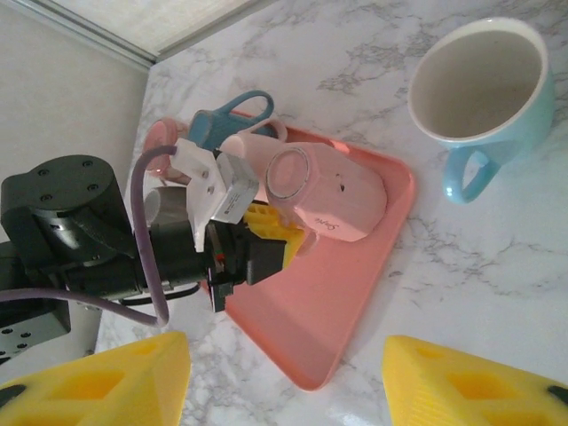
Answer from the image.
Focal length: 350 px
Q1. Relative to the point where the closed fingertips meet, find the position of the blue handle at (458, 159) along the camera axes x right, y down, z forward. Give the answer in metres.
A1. (0.116, -0.074, 0.139)

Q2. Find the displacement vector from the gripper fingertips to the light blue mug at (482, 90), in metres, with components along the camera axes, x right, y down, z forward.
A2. (0.158, -0.136, 0.183)

